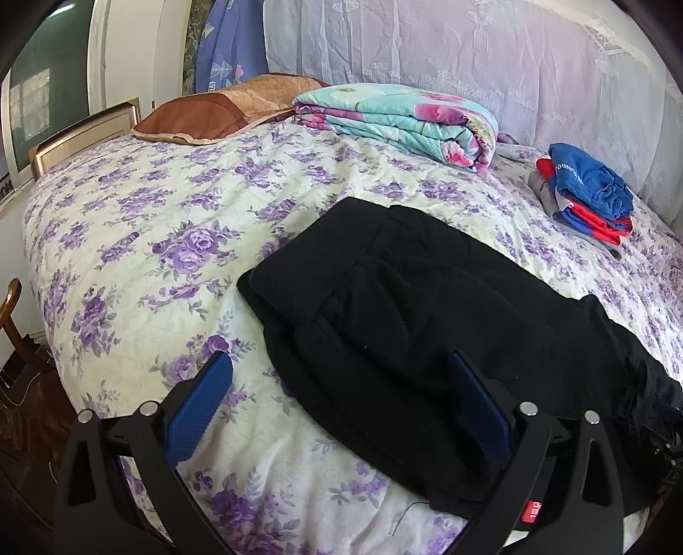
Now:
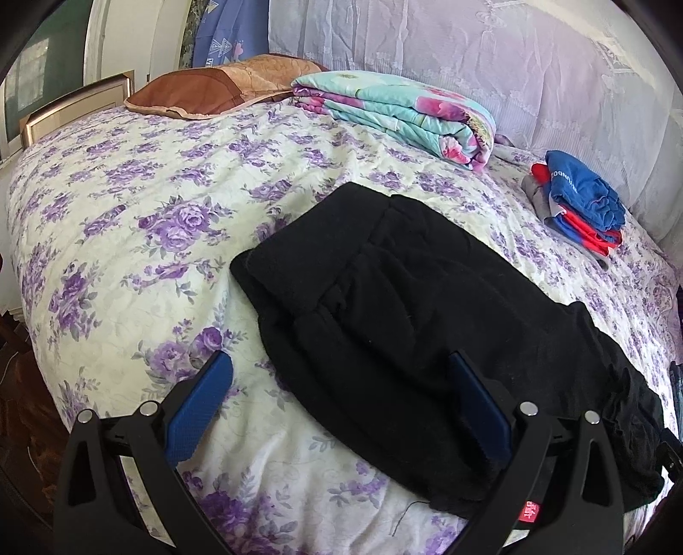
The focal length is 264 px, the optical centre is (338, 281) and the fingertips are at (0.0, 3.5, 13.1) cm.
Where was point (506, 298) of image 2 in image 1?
[507, 298]
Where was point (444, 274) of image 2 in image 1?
[440, 280]
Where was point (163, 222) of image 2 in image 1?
[175, 246]
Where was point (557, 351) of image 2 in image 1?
[564, 348]
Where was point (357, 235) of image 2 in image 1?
[355, 247]
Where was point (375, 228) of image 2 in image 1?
[372, 239]
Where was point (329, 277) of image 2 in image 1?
[326, 289]
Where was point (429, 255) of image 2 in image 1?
[428, 261]
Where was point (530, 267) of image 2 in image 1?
[538, 264]
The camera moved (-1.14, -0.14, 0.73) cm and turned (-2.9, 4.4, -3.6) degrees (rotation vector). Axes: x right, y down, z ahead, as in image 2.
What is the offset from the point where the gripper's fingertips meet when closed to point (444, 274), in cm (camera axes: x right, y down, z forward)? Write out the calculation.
Match in image 1: (440, 280)
Lens distortion: small
Corrected for the turn = (440, 280) rotated by (2.9, -4.4, 3.6) degrees = (418, 272)
Shift in x = 418 − 444 = -26 px
Pixels from centre = 418 − 338 = 80 px
Depth = (focal length × move right − pixels from centre × move ahead) ÷ shift = (264 × (-1.14) − 80 × 0.73) ÷ (-26) = (-300.96 − 58.4) ÷ (-26) = -359.36 ÷ (-26) = 13.8 cm
Right of the camera ≈ 5.9 cm
Down from the camera ≈ -0.4 cm
Offset = (right, down, depth) − fingertips = (5.9, -0.4, 13.8) − (0.0, 3.5, 13.1) = (5.9, -3.9, 0.7) cm
If I closed now, would that point be between the fingertips? no
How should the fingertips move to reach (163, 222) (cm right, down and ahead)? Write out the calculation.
Match in image 1: (175, 246)
Lens distortion: too large to triangulate
Estimated depth ≈ 14.8 cm
Right of the camera ≈ -12.0 cm
Down from the camera ≈ -4.0 cm
Offset = (right, down, depth) − fingertips = (-12.0, -4.0, 14.8) − (0.0, 3.5, 13.1) = (-12.0, -7.5, 1.7) cm
If I closed now, would that point be between the fingertips? no
